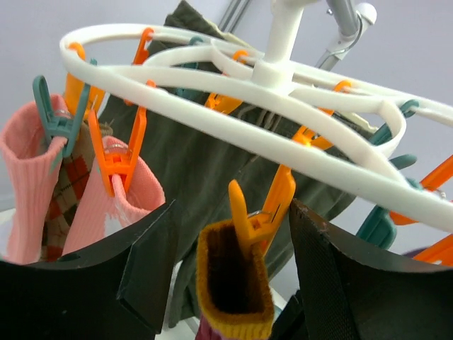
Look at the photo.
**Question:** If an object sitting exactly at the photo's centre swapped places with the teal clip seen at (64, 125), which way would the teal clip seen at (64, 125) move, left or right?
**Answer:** right

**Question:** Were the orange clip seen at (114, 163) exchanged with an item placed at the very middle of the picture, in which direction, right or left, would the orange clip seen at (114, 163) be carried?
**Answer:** right

